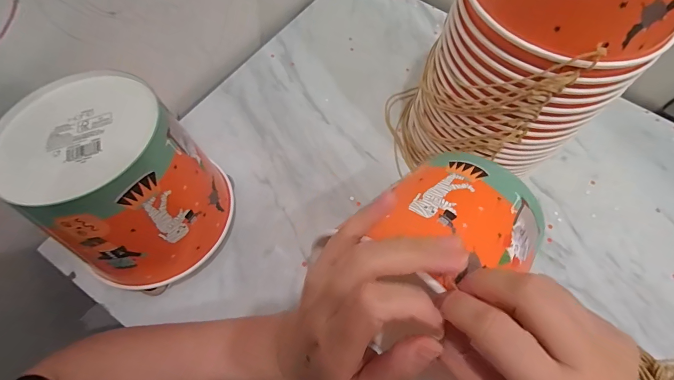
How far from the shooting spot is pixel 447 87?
350mm

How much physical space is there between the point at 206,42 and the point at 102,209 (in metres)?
0.271

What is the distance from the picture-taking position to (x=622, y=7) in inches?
8.97

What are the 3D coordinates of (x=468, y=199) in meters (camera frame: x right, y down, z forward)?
(0.097, 0.007, 0.269)

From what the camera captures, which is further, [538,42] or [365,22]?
[365,22]

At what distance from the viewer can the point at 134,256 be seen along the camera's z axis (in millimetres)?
307

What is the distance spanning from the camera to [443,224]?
251mm

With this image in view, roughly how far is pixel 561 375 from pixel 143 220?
28.8 centimetres

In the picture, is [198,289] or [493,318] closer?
[493,318]

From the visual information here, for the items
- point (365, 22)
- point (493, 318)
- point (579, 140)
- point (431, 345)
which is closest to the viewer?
point (493, 318)

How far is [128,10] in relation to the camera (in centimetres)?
34.4

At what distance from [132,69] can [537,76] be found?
0.380 metres

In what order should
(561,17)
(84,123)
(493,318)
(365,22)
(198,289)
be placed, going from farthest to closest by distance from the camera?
(365,22) > (198,289) > (84,123) > (561,17) > (493,318)

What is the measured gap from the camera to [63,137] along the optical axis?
11.08 inches

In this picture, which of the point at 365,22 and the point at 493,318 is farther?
the point at 365,22

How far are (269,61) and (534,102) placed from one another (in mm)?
349

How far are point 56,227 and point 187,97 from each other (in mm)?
255

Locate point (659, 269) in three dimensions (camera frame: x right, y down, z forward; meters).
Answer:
(0.357, 0.088, 0.404)

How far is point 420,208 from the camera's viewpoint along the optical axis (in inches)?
10.28

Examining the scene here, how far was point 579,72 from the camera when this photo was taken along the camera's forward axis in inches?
10.33

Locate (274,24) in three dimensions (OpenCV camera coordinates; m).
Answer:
(-0.092, -0.239, 0.533)

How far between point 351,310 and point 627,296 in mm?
368

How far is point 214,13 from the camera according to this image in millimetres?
433
